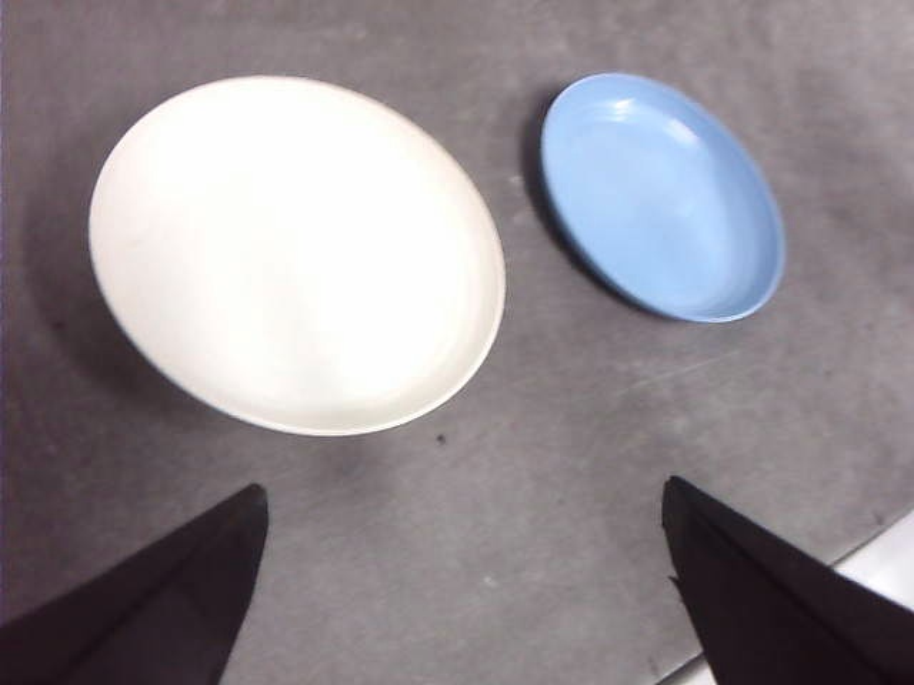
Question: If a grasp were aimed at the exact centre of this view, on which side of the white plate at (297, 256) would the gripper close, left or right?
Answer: right

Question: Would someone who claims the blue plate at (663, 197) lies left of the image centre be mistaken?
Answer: yes

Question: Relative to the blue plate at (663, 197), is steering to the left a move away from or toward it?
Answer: away from

